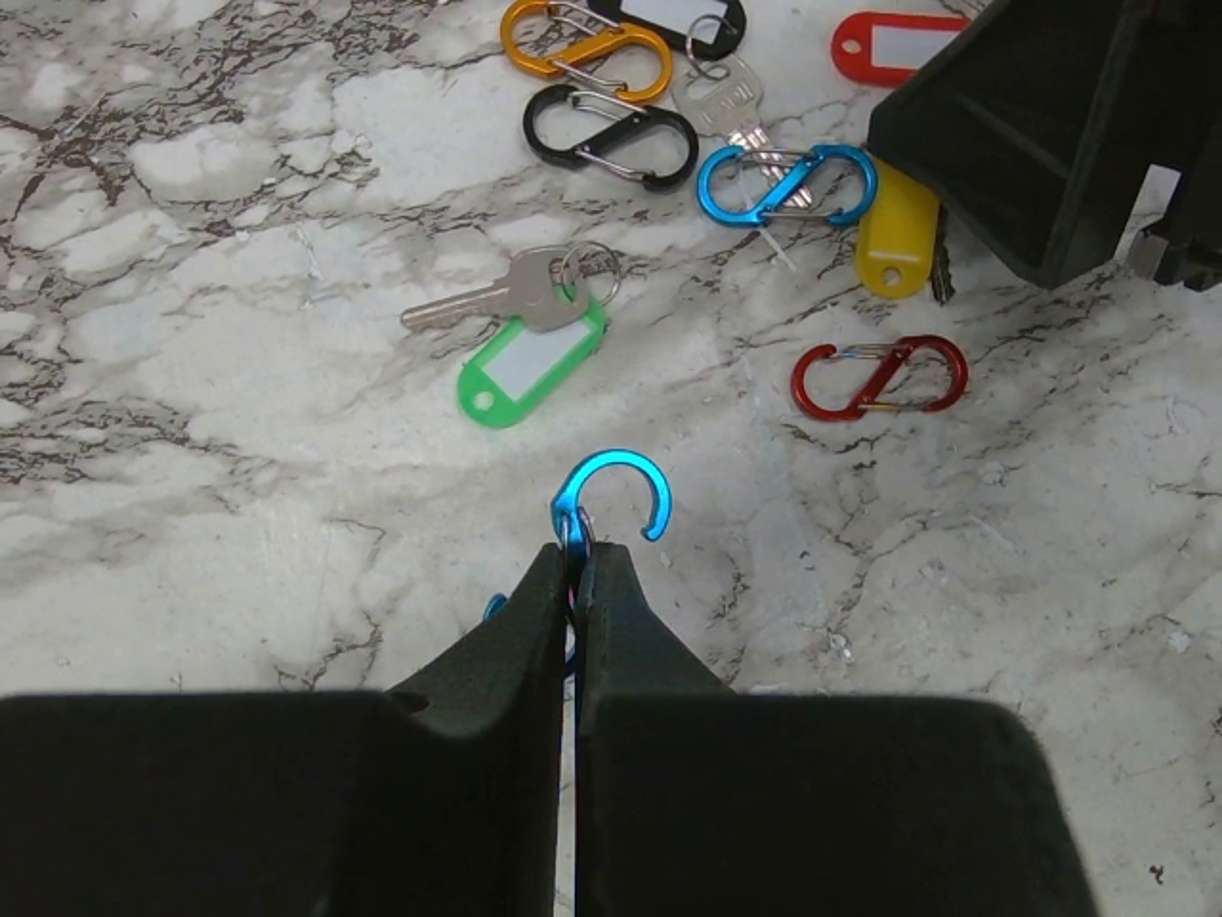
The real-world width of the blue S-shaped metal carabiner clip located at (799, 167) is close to 19 mm.
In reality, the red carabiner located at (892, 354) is 19 mm wide.
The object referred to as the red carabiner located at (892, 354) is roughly 52 mm long.
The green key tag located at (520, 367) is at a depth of 210 mm.
